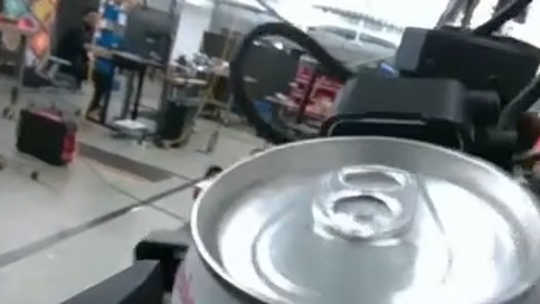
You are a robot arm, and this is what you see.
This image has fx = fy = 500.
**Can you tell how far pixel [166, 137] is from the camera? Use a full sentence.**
Along the camera's viewing axis, pixel [166, 137] is 577.6cm out.

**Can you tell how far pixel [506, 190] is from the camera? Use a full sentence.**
Along the camera's viewing axis, pixel [506, 190] is 8.2cm out.

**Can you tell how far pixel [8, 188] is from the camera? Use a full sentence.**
Along the camera's viewing axis, pixel [8, 188] is 366.2cm out.

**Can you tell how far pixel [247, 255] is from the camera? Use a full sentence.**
Along the camera's viewing axis, pixel [247, 255] is 7.6cm out.

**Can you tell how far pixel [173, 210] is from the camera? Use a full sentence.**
Along the camera's viewing axis, pixel [173, 210] is 412.2cm out.

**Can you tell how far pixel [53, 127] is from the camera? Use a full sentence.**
Along the camera's viewing axis, pixel [53, 127] is 439.7cm out.

